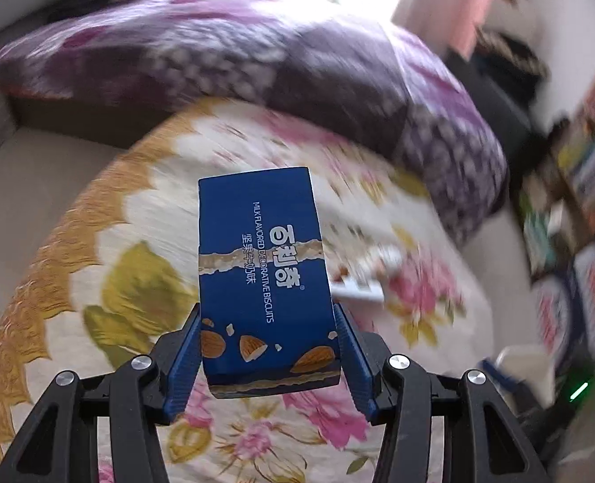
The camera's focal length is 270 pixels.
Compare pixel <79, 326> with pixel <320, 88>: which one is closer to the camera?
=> pixel <79, 326>
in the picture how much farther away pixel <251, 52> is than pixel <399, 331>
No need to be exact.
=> roughly 139 mm
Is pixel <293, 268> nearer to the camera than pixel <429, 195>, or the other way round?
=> pixel <293, 268>
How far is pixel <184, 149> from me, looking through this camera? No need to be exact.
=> roughly 355 mm
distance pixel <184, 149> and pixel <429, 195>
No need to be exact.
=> roughly 427 mm
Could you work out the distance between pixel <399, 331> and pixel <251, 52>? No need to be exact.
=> roughly 529 mm
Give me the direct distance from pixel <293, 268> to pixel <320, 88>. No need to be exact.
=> roughly 438 mm
